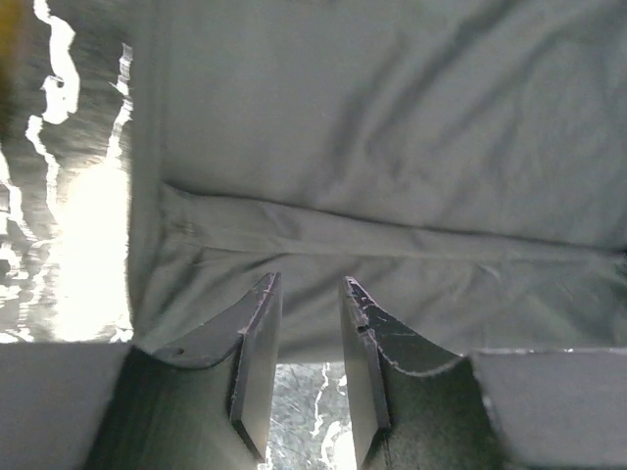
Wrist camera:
> how far is point (107,110) from point (44,267) in real life
I need it in centimetres.
9.7 cm
> Quick one: depth of point (418,69), in centimetres?
25.5 cm
> From the camera's point of view, how much farther is point (438,166) than point (226,207), in centimetres?
3.6 cm
